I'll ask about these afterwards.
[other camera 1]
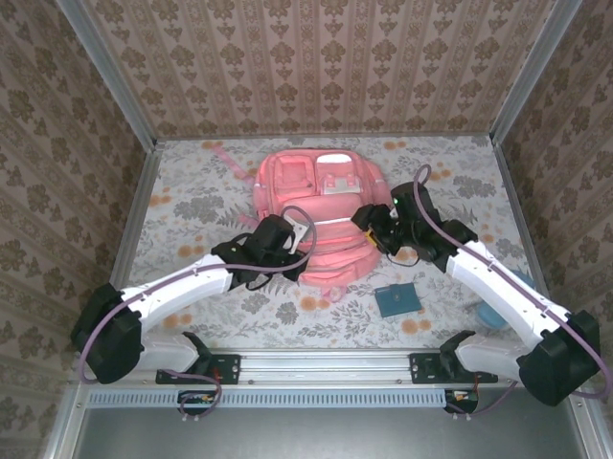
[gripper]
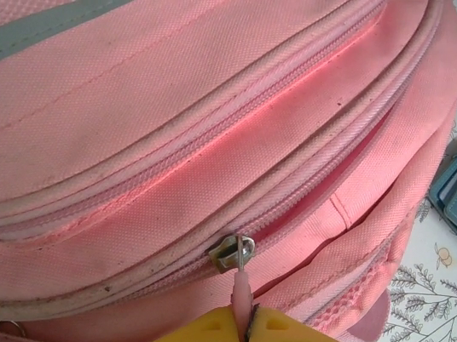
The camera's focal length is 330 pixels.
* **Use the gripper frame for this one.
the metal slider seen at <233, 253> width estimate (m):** 0.014
